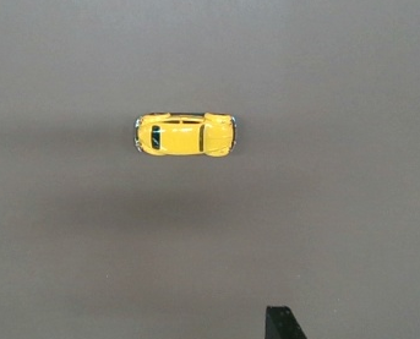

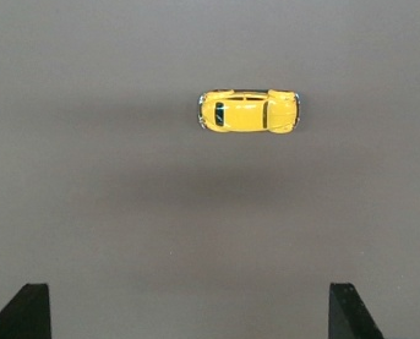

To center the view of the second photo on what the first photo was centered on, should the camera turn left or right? right
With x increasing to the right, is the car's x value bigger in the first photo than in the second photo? no
